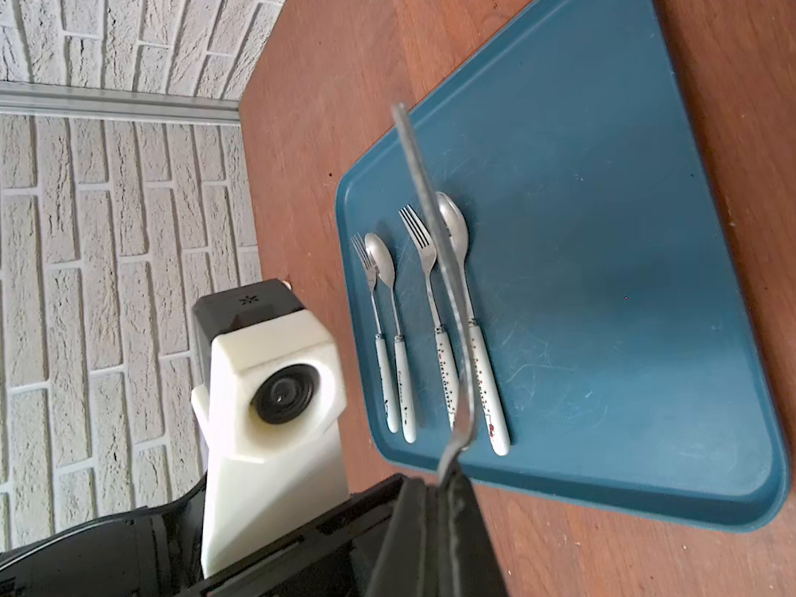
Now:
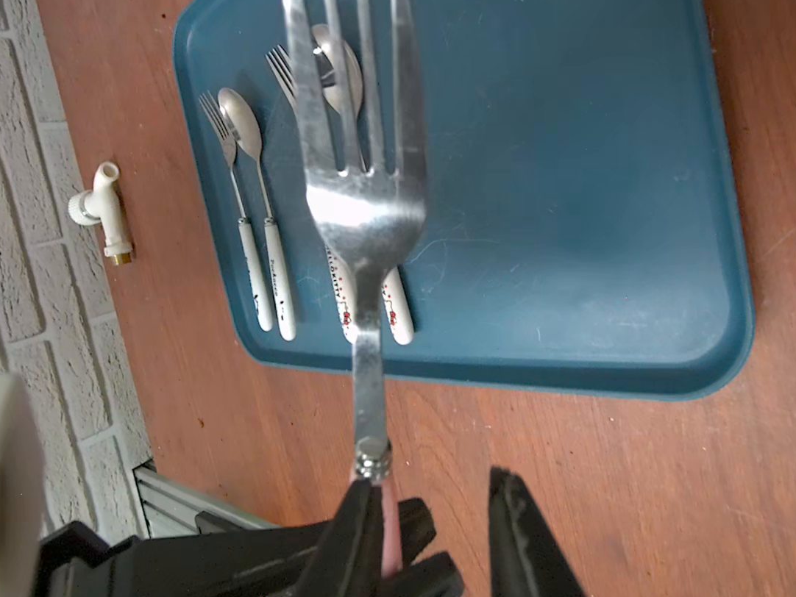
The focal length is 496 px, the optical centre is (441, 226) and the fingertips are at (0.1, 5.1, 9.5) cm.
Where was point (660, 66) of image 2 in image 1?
[689, 235]
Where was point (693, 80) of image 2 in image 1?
[716, 248]
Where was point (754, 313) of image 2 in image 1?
[789, 453]
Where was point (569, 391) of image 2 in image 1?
[644, 514]
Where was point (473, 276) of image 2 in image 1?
[556, 399]
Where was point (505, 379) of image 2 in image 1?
[589, 496]
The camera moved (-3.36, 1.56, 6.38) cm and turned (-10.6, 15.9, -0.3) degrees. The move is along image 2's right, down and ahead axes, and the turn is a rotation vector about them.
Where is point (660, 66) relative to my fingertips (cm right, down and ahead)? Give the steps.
Match in image 1: (689, 235)
Lens distortion: small
With the camera's turn undone = (689, 235) rotated by (10.6, -15.9, 0.3) degrees = (536, 146)
Shift in x = 536 − 660 = -124 px
Pixels from centre = 536 − 441 = 95 px
Depth = (focal length × move right − pixels from centre × move ahead) ÷ shift = (496 × (-3.36) − 95 × 6.38) ÷ (-124) = (-1666.56 − 606.1) ÷ (-124) = -2272.66 ÷ (-124) = 18.3 cm
Right of the camera ≈ 8.2 cm
Down from the camera ≈ -5.5 cm
From the fingertips = (right, down, depth) − fingertips = (8.2, -5.5, 18.3) − (0.1, 5.1, 9.5) = (8.1, -10.6, 8.8) cm
Between the fingers? no
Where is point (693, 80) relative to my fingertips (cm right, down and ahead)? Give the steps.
Match in image 1: (716, 248)
Lens distortion: small
With the camera's turn undone = (716, 248) rotated by (10.6, -15.9, 0.3) degrees = (558, 159)
Shift in x = 558 − 693 = -135 px
Pixels from centre = 558 − 441 = 117 px
Depth = (focal length × move right − pixels from centre × move ahead) ÷ shift = (496 × (-3.36) − 117 × 6.38) ÷ (-135) = (-1666.56 − 746.46) ÷ (-135) = -2413.02 ÷ (-135) = 17.9 cm
Right of the camera ≈ 9.1 cm
Down from the camera ≈ -4.9 cm
From the fingertips = (right, down, depth) − fingertips = (9.1, -4.9, 17.9) − (0.1, 5.1, 9.5) = (9.0, -10.0, 8.4) cm
Between the fingers? no
